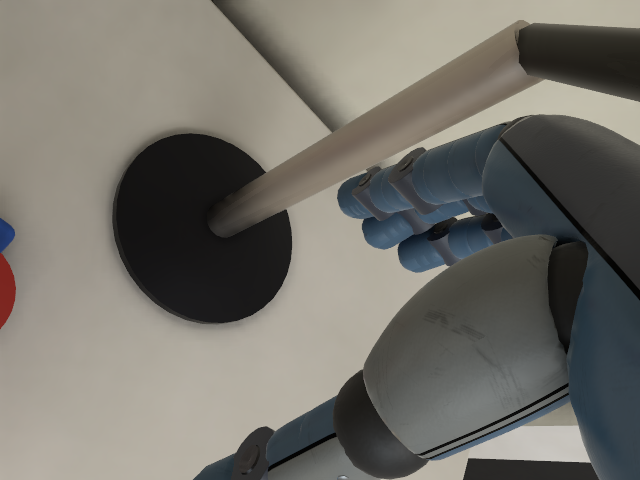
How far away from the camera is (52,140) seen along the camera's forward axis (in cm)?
50.1

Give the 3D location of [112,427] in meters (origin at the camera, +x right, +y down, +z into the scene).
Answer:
(-0.174, 0.157, 0.471)

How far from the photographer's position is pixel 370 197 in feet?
0.55

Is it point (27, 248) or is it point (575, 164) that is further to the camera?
point (27, 248)

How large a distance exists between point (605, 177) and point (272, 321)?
1.761ft

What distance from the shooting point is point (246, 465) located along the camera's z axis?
0.11 m

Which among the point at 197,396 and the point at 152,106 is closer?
the point at 197,396

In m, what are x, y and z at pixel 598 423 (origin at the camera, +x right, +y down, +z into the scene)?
(0.033, 0.022, 0.066)

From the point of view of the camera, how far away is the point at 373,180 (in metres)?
0.17

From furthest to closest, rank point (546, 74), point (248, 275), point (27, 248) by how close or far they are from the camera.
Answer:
point (248, 275)
point (27, 248)
point (546, 74)

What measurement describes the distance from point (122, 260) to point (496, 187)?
0.46 meters

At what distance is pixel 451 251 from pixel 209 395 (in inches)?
16.20

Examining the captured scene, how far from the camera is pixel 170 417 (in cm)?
50.5

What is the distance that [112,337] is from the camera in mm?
490

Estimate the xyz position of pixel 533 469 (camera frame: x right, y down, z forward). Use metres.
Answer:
(0.529, 0.568, 1.393)

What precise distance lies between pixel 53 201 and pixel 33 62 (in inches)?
5.17

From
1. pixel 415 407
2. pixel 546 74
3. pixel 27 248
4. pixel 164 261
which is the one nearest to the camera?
pixel 415 407

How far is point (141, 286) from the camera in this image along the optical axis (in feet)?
1.68

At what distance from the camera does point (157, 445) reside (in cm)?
49.1

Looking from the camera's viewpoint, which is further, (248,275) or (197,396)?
(248,275)

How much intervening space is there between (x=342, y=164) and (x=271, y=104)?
30.2cm

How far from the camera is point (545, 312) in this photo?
0.07 metres
